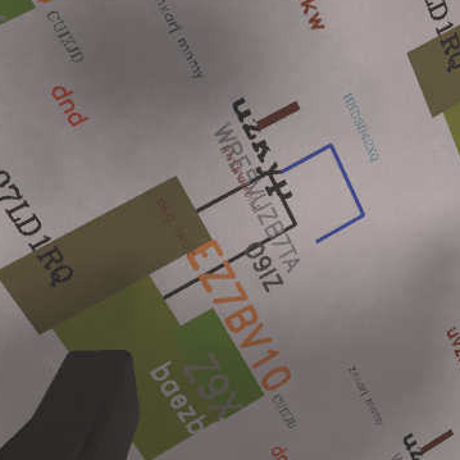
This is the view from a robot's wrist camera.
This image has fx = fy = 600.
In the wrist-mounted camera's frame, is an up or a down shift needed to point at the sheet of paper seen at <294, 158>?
up
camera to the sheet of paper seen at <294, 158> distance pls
about 13.8 centimetres
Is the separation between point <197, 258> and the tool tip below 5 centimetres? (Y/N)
N
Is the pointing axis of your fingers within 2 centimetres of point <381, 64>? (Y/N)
N
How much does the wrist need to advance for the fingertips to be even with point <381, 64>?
about 7.0 centimetres
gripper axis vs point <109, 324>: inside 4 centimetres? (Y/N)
N
